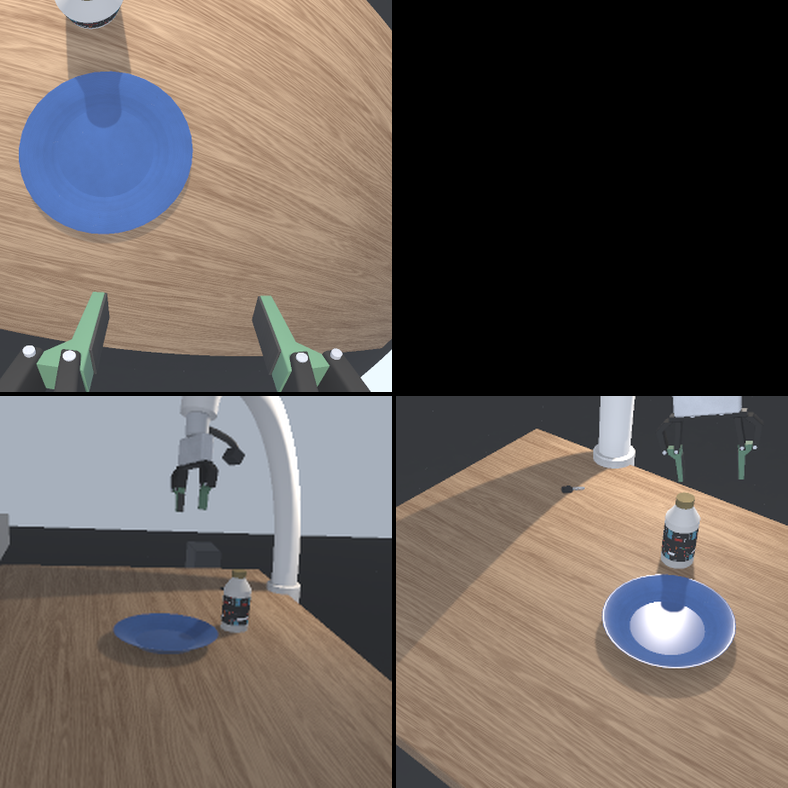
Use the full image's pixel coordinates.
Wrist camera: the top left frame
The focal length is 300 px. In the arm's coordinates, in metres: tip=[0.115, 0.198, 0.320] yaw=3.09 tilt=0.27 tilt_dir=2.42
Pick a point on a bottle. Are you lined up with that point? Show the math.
Bottle: at (89, 7)
Going straight down, the gripper lands at: (128, 137)
Gap right in the image ≈ -0.035 m
Gap up in the image ≈ 0.139 m
Image right, in the arm's axes = (cos(yaw), sin(yaw)) = (cos(3.09), sin(3.09)) = (-0.999, 0.052)
Image up, in the arm's axes = (-sin(yaw), cos(yaw)) = (-0.052, -0.999)
Move = gap right · image right + gap up · image up = -0.035 · (-0.999, 0.052) + 0.139 · (-0.052, -0.999) = (0.028, -0.141) m
New position = tip + move = (0.115, 0.198) + (0.028, -0.141) = (0.143, 0.057) m
Distance to move = √(0.028² + (-0.141)²) = 0.144 m
Lined up (within 0.02 m)? 0.144 ≥ 0.02, so no
